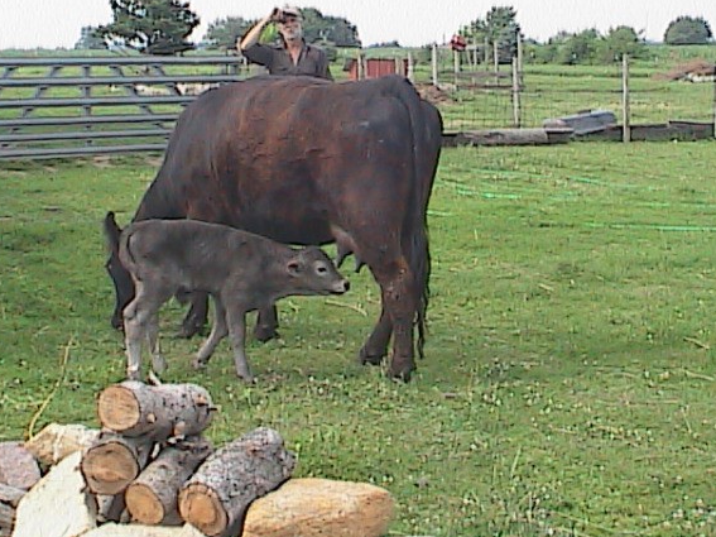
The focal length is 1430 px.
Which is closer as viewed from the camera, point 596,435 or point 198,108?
point 596,435

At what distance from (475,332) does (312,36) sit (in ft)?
177

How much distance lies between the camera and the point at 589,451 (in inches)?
262

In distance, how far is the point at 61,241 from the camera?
12.3 meters

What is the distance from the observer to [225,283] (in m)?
7.94

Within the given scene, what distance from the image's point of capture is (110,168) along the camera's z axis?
18.3 metres

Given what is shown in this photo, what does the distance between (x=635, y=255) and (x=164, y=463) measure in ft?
25.2

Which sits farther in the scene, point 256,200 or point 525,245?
point 525,245

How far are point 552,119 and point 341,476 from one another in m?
20.1

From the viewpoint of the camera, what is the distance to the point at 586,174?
18.7 meters

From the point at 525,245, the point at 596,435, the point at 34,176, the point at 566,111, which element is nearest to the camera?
the point at 596,435

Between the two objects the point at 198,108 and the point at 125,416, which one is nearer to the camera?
the point at 125,416

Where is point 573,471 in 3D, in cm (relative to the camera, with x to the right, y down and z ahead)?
(96, 90, 634)

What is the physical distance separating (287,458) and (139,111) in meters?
18.6

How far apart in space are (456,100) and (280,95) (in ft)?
75.6

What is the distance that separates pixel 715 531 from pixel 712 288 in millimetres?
5532

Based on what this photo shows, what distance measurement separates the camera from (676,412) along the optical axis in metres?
7.40

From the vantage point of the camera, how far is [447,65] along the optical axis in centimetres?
4829

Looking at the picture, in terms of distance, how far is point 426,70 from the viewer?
4445cm

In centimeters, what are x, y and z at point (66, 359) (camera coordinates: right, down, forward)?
(-169, 53, 828)

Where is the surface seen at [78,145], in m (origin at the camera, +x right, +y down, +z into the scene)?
(-3.84, -1.69, 19.69)

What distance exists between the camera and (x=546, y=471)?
20.8 ft

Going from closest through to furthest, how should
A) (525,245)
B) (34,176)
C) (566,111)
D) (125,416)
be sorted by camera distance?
(125,416) → (525,245) → (34,176) → (566,111)
